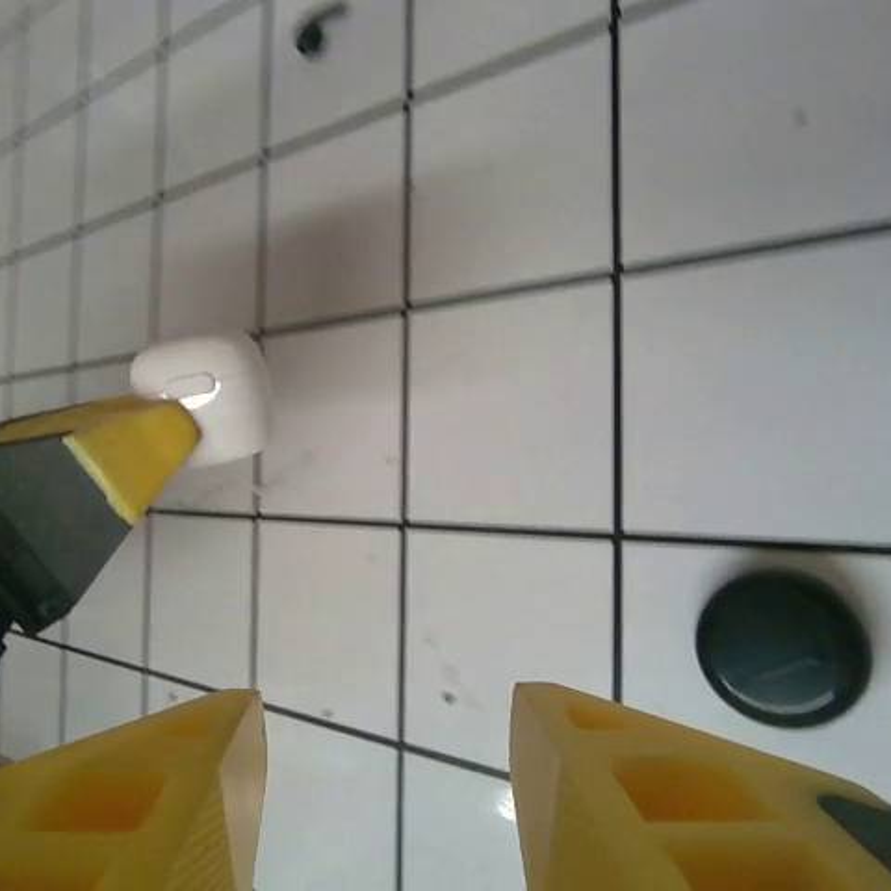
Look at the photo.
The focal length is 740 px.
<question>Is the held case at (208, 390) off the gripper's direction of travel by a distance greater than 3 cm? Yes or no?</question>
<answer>yes</answer>
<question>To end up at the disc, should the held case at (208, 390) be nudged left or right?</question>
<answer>right</answer>
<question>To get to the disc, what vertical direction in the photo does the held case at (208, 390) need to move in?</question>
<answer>down</answer>
